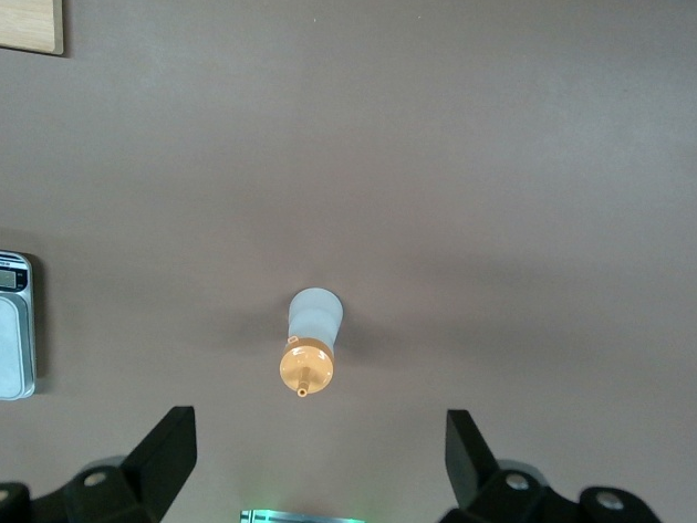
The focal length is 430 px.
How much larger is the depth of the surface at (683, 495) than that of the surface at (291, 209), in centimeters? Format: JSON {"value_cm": 12.6}
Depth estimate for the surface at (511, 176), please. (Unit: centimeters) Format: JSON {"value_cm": 53.1}
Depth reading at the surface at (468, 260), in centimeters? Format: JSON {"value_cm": 55.9}
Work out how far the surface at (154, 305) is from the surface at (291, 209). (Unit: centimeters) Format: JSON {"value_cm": 22.6}
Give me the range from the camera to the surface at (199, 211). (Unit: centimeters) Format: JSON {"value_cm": 53.7}
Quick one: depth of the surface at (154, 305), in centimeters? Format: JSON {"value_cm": 56.9}
